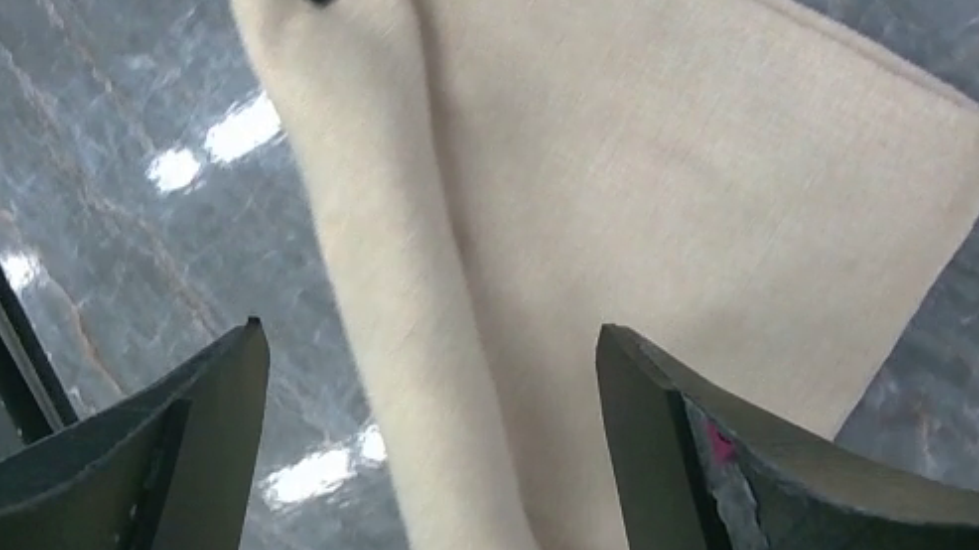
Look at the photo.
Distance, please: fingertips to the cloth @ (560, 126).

113 mm

